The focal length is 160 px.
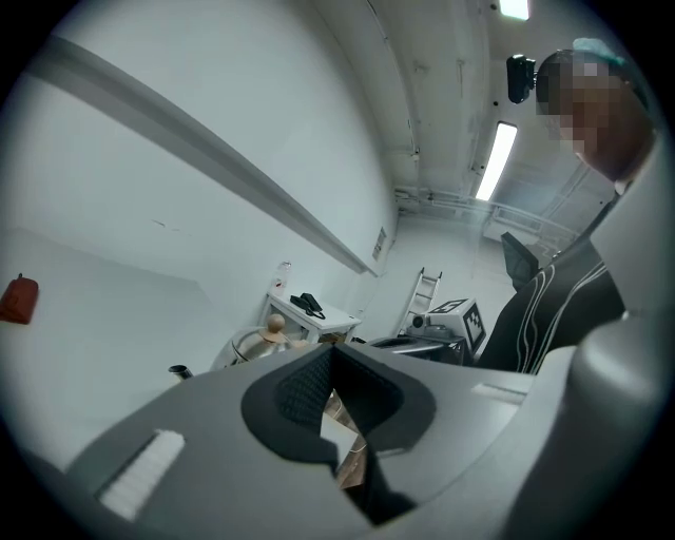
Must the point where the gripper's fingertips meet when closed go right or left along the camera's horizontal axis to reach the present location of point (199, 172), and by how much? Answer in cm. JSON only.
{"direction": "left", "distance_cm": 67.6}

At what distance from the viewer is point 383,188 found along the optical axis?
2.101 m

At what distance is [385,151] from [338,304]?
2.240m

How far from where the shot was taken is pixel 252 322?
44.72 inches

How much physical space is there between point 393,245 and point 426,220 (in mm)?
878

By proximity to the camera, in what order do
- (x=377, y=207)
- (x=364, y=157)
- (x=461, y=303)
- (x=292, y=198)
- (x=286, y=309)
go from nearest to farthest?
(x=461, y=303), (x=292, y=198), (x=286, y=309), (x=364, y=157), (x=377, y=207)

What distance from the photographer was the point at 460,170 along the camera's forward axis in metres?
1.748

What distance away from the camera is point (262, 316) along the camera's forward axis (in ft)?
3.885

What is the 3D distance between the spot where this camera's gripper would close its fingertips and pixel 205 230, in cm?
95.0

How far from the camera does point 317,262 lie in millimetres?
1613

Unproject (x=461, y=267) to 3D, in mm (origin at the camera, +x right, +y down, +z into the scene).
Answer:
(2326, -16, 2519)

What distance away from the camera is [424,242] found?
291.3cm

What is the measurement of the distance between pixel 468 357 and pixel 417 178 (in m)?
2.538

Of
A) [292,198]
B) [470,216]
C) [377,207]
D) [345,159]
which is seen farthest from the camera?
[470,216]

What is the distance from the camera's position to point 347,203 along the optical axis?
1.481m

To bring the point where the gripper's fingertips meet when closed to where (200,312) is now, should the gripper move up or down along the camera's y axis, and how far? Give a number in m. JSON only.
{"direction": "down", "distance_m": 0.111}

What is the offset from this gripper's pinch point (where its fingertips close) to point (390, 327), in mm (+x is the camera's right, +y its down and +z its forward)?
(1007, 1052, 2670)

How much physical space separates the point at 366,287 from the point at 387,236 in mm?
1010

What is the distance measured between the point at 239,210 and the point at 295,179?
39.3 cm

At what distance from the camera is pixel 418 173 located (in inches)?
75.15

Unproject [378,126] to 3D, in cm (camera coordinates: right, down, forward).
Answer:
(50.4, -171.5, 150.7)

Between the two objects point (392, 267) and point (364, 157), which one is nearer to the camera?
point (364, 157)

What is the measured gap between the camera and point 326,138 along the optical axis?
39.30 inches

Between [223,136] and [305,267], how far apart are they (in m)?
1.159

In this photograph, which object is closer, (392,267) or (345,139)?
(345,139)

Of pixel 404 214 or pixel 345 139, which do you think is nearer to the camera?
pixel 345 139

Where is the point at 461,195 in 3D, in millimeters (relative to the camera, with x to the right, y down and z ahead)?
(1954, -1136, 1986)
